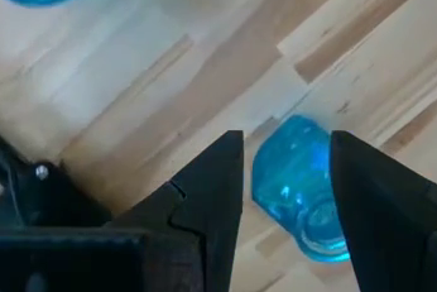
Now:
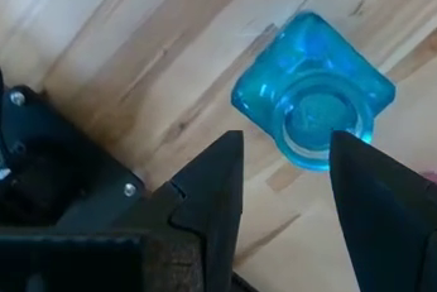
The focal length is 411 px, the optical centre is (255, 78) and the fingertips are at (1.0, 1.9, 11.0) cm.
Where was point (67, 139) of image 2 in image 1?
[84, 209]
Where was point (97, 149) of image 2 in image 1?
[110, 215]
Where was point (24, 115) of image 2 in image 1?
[42, 186]
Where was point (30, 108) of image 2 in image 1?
[49, 179]
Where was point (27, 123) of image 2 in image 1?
[44, 193]
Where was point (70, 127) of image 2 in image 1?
[84, 195]
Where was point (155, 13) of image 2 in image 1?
[173, 101]
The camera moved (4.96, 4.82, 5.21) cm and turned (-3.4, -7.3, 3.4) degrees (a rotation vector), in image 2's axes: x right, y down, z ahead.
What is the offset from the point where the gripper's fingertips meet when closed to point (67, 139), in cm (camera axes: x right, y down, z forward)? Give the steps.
In image 1: (84, 209)
Lens distortion: small
With the camera's turn undone = (84, 209) rotated by (3.4, 7.3, -3.4) degrees = (152, 186)
Shift in x = 152 - 67 = 85 px
Pixels from centre = 152 - 255 = -103 px
Depth = (focal length * move right - pixels from centre * move ahead) / shift = (411 * 4.96 - (-103) * 5.21) / 85 = (2038.56 - (-536.63)) / 85 = 2575.19 / 85 = 30.3 cm
Right of the camera = (x - centre x) * depth / focal length = (67 - 255) * 30.3 / 411 = -13.9 cm
Down from the camera = (y - centre y) * depth / focal length = (139 - 78) * 30.3 / 411 = 4.5 cm
From the fingertips = (right, down, depth) - fingertips = (-13.9, 4.5, 30.3) - (1.0, 1.9, 11.0) = (-14.9, 2.6, 19.3) cm
Between the fingers? no
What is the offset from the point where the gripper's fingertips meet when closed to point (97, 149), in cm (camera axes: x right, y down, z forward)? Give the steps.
In image 1: (110, 215)
Lens distortion: small
With the camera's turn undone = (110, 215) rotated by (3.4, 7.3, -3.4) degrees = (176, 191)
Shift in x = 176 - 97 = 79 px
Pixels from centre = 176 - 255 = -79 px
Depth = (focal length * move right - pixels from centre * move ahead) / shift = (411 * 4.96 - (-79) * 5.21) / 79 = (2038.56 - (-411.59)) / 79 = 2450.15 / 79 = 31.0 cm
Right of the camera = (x - centre x) * depth / focal length = (97 - 255) * 31.0 / 411 = -11.9 cm
Down from the camera = (y - centre y) * depth / focal length = (149 - 78) * 31.0 / 411 = 5.4 cm
From the fingertips = (right, down, depth) - fingertips = (-11.9, 5.4, 31.0) - (1.0, 1.9, 11.0) = (-12.9, 3.5, 20.0) cm
Between the fingers? no
